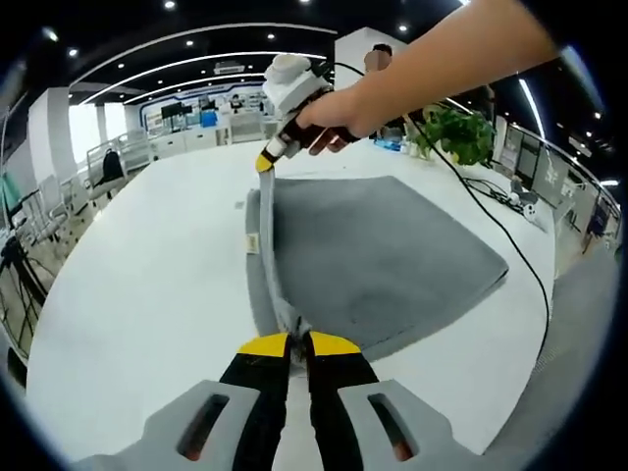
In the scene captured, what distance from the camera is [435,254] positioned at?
0.826 feet

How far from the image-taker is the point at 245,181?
45.1 cm

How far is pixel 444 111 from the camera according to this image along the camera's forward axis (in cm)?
59.1

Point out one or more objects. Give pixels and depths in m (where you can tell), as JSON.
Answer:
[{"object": "grey towel", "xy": [382, 250], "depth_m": 0.257}, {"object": "potted plant", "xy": [456, 133], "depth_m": 0.572}, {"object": "black cable", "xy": [505, 231]}, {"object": "white table", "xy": [147, 284], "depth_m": 0.187}]

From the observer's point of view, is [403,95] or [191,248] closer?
[403,95]

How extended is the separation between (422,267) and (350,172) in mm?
367

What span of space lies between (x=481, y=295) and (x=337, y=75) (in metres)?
4.251

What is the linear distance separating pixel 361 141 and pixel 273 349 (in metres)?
1.187

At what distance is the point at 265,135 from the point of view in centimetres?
255.9

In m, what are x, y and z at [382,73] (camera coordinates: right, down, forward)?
(0.073, -0.164, 0.146)

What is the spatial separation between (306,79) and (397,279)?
0.265 metres

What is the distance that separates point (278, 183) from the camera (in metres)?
0.434

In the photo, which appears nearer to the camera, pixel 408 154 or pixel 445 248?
pixel 445 248

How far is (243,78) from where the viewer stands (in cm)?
468.0

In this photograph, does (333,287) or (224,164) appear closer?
(333,287)

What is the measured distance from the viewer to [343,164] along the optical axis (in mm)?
594

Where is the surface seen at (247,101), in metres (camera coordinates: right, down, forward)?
(-1.798, -4.137, 5.076)

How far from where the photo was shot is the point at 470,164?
2.157 ft
